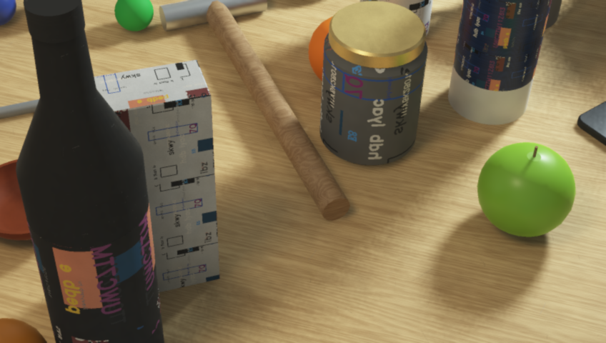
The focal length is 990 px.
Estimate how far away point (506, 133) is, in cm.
91.5
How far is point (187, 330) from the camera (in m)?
0.738
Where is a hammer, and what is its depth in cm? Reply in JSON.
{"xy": [262, 92], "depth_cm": 91.3}
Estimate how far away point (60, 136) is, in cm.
55.6
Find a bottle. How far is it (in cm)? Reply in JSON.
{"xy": [85, 194], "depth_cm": 56.9}
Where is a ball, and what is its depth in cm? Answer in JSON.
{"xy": [133, 13], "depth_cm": 99.3}
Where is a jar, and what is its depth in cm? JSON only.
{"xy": [372, 82], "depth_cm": 80.8}
